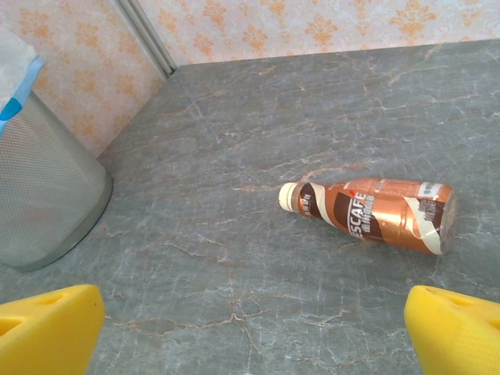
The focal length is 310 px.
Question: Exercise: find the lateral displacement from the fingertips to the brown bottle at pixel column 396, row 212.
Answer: Right: 11.4 cm

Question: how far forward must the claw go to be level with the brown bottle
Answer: 13.9 cm

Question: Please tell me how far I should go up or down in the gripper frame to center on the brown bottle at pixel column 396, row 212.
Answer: Down: 5.3 cm

